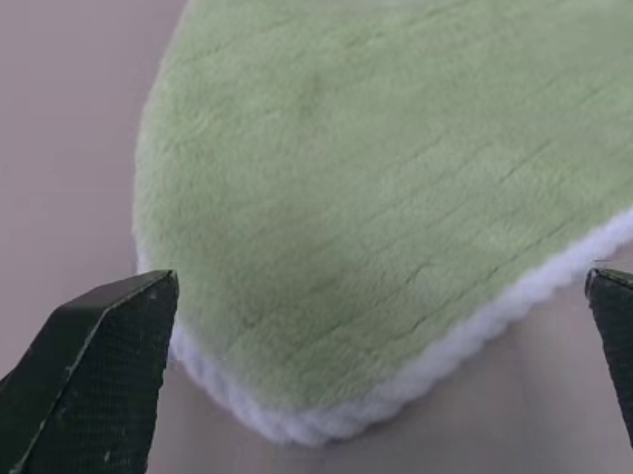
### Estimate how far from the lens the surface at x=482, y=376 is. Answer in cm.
About 14 centimeters

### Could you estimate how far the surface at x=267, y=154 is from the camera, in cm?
About 18 centimeters

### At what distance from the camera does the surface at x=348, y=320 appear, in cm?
About 15 centimeters

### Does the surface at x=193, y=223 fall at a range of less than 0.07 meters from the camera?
No

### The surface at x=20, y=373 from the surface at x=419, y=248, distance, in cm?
About 11 centimeters

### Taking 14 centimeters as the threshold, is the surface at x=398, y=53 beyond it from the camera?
Yes

